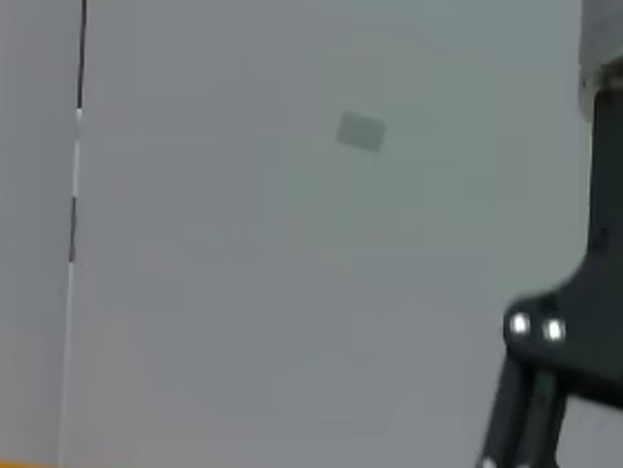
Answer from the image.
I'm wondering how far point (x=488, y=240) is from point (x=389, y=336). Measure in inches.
About 3.5 in.
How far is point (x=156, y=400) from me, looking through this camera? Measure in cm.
It's roughly 89.8 cm from the lens.
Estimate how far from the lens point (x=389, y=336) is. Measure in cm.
85.2 cm, roughly.
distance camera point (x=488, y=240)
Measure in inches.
Around 32.8 in.
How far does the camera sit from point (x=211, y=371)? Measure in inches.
Estimated at 34.9 in.
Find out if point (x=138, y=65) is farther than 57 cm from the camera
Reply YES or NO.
YES
